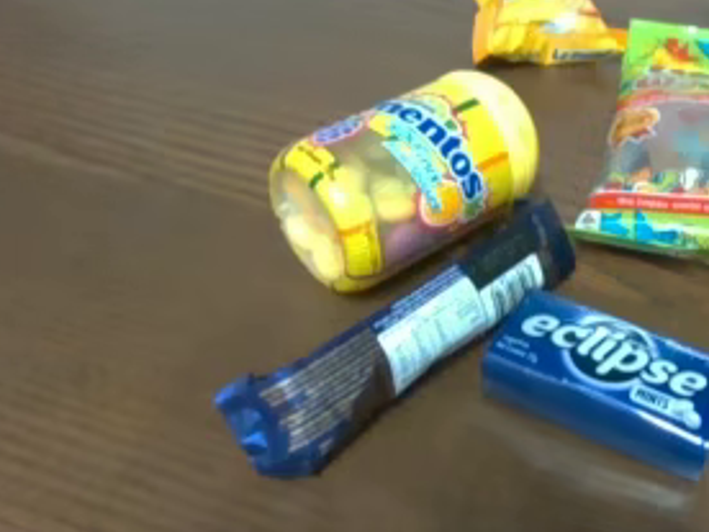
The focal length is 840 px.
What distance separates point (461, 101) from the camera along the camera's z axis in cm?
30.7

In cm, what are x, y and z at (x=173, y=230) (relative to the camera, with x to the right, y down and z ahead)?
(-7.1, -1.4, 35.6)

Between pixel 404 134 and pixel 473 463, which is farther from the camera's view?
pixel 404 134

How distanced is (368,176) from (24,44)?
0.878ft

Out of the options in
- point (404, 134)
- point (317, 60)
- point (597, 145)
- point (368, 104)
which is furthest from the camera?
point (317, 60)

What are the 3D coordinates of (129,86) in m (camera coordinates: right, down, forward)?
(-0.107, -0.087, 0.439)

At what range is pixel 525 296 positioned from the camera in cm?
29.0

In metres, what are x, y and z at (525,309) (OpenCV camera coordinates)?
(0.058, 0.015, 0.277)

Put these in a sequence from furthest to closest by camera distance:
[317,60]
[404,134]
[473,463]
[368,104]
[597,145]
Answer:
[317,60]
[368,104]
[597,145]
[404,134]
[473,463]

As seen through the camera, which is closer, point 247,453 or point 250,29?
point 247,453

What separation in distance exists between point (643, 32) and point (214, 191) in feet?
0.77

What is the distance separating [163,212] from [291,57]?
12.9 cm

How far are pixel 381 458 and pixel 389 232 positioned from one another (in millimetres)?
77

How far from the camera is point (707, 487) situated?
0.804ft

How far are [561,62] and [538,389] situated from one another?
0.23m

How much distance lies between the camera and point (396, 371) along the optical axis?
265 millimetres

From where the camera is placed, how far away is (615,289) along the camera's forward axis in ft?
1.02

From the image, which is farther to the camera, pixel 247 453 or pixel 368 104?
pixel 368 104

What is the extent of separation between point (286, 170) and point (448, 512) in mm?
127

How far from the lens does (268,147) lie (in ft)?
1.29

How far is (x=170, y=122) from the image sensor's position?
1.359ft

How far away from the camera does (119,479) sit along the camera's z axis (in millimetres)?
269

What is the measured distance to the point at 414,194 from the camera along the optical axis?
0.29m
